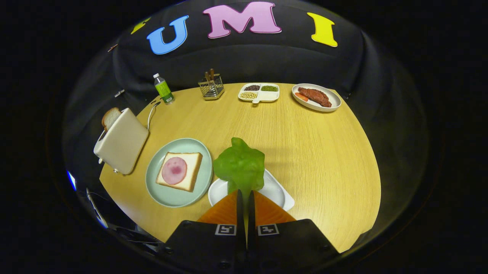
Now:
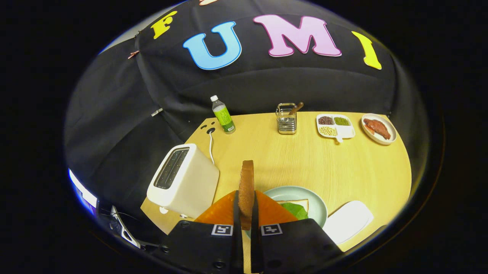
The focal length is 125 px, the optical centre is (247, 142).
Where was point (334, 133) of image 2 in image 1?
[253, 97]
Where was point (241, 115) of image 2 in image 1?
[185, 89]
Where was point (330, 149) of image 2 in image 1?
[244, 111]
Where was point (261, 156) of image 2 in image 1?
[183, 119]
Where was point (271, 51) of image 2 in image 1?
[210, 34]
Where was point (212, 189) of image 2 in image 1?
[139, 145]
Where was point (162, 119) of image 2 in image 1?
[123, 99]
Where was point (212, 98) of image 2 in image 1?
[154, 75]
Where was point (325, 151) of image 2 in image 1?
[238, 112]
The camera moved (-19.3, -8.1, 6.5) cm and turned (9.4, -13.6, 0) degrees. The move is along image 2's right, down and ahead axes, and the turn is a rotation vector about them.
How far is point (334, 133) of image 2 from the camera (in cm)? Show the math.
In image 1: (253, 97)
Lens distortion: too large to triangulate
Depth by eye ~ 38.6 cm
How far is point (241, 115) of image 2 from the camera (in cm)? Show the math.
In image 1: (185, 89)
Lens distortion: too large to triangulate
Depth by eye ~ 76.0 cm
